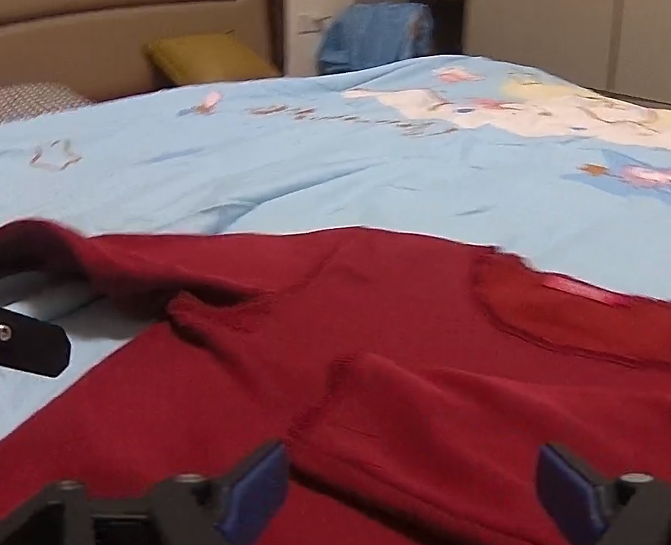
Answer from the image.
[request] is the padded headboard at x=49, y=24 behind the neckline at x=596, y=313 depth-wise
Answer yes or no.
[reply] yes
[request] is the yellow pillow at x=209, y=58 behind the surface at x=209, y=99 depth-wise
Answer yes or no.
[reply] yes
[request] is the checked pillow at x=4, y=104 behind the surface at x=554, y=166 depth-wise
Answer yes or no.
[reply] yes
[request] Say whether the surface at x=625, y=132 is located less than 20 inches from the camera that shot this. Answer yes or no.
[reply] no
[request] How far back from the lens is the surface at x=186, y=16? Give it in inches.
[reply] around 73.9 inches
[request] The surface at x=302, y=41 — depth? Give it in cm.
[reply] around 266.0 centimeters
